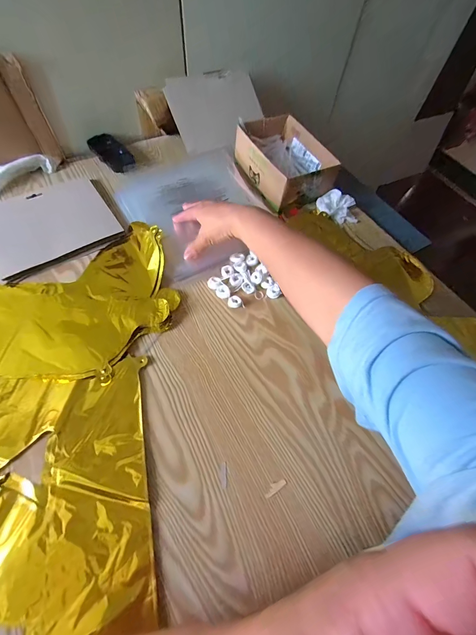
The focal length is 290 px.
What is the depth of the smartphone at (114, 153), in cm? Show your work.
Edge pixels: (94, 135), (129, 170)
True span parallel to the image plane ≈ 9.9 cm
Apparent span = √((129 − 94)² + (170 − 135)²) = 49 px
Depth = focal length × true span / apparent span = 290 × 9.9 / 49 = 58.6 cm
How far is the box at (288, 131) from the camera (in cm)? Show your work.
Edge pixels: (247, 122), (314, 200)
True span parallel to the image plane ≈ 20.5 cm
Apparent span = √((314 − 247)² + (200 − 122)²) = 103 px
Depth = focal length × true span / apparent span = 290 × 20.5 / 103 = 57.7 cm
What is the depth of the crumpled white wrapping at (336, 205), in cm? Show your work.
Edge pixels: (318, 197), (357, 222)
True span parallel to the image plane ≈ 8.6 cm
Apparent span = √((357 − 318)² + (222 − 197)²) = 46 px
Depth = focal length × true span / apparent span = 290 × 8.6 / 46 = 54.2 cm
